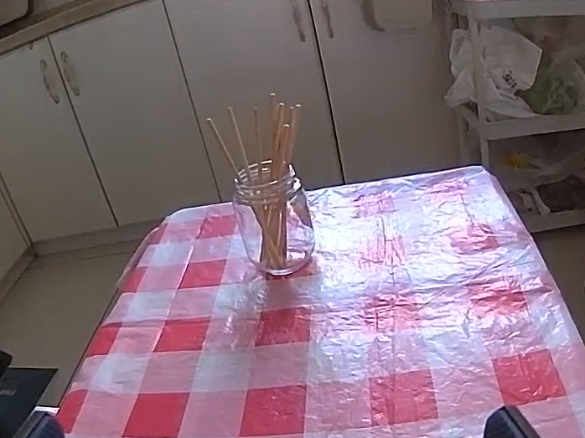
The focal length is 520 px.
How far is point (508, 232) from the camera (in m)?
0.565
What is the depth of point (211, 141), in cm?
142.9
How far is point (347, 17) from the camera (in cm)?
116.6
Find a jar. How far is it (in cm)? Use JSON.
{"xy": [269, 205], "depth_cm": 55.1}
